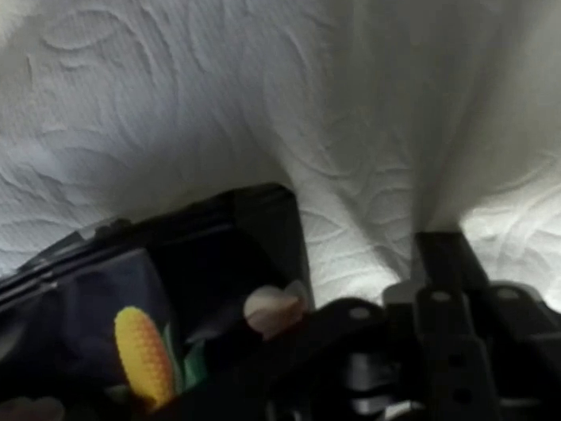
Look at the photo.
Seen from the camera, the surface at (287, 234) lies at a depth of 16.4 cm.
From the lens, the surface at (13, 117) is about 17.6 cm away.
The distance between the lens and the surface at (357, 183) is 17.0 cm.
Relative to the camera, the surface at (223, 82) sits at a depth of 17.0 cm.
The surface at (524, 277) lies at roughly 16.7 cm from the camera.
